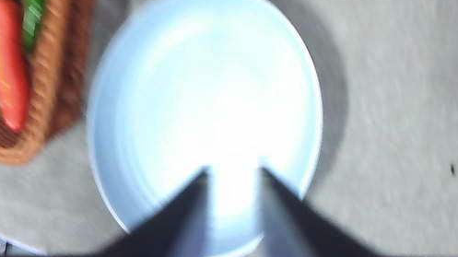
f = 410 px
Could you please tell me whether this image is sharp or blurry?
The image is rather blurry, especially around the dark shapes at the bottom edge.
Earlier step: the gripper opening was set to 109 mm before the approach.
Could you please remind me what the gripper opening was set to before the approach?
109 mm
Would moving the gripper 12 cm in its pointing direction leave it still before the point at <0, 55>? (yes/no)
Yes.
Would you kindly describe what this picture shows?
A pale, round, plate-like object lies on a grey surface, with part of a brown woven basket holding red and green items at the upper left and blurry dark gripper fingers at the bottom.
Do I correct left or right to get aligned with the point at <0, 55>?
left
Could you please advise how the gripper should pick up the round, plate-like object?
Grip it gently by the rim.
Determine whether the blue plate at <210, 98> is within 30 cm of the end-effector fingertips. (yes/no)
Yes.
